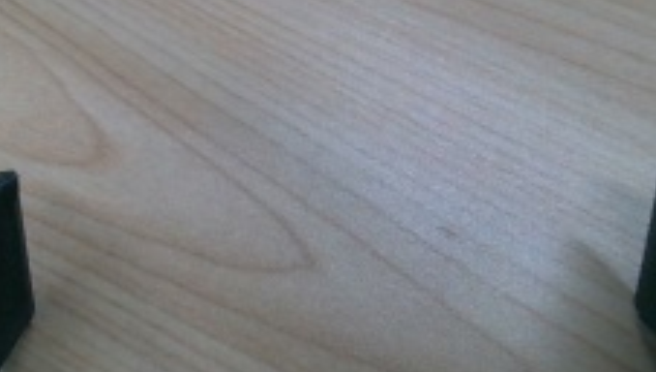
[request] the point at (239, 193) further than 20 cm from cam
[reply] No.
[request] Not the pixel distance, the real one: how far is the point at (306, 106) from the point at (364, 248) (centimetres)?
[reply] Around 2.8 cm, point to point.
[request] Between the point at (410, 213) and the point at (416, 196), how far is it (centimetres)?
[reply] Estimated: 0.3 cm.
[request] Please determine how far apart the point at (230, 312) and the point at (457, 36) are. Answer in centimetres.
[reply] Roughly 6.6 cm.
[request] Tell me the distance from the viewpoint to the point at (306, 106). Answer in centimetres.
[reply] About 11.2 cm from the camera.
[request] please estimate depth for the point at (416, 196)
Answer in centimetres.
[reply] The depth is 10.7 cm.
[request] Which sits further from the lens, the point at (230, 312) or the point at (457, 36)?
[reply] The point at (457, 36), it's more distant.
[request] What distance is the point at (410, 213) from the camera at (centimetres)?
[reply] Depth: 10.5 cm.
